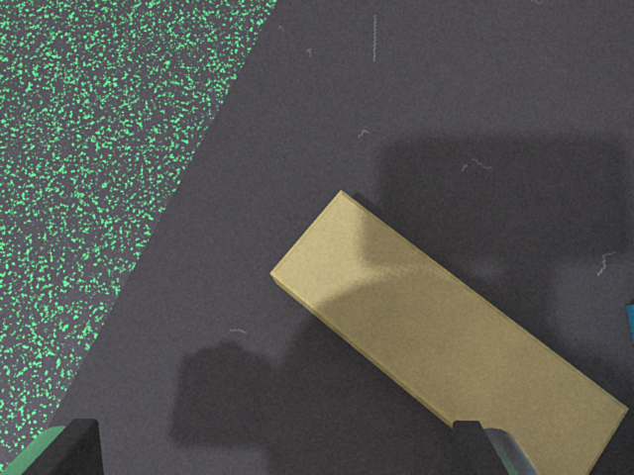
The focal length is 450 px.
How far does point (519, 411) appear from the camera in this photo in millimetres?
119

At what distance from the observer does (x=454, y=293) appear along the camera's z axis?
0.417 ft

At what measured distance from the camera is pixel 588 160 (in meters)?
0.160

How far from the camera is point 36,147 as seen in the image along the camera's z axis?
16.3 cm

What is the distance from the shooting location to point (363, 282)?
0.420 ft

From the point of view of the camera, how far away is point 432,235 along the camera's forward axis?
0.504ft

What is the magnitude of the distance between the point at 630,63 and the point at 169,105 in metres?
0.173

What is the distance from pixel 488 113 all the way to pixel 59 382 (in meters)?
0.172

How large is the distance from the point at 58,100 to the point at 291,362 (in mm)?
128

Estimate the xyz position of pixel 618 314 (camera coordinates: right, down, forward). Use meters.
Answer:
(0.098, 0.025, 0.147)

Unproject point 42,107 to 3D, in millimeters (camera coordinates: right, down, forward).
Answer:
(-102, -48, 167)

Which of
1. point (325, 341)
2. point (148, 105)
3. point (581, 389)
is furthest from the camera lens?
point (148, 105)

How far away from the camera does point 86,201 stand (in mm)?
158

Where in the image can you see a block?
(445,339)

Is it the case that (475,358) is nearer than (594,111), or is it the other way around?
(475,358)

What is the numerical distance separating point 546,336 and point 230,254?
106 mm

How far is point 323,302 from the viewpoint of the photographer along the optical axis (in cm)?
12.7

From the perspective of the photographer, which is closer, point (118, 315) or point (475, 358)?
point (475, 358)
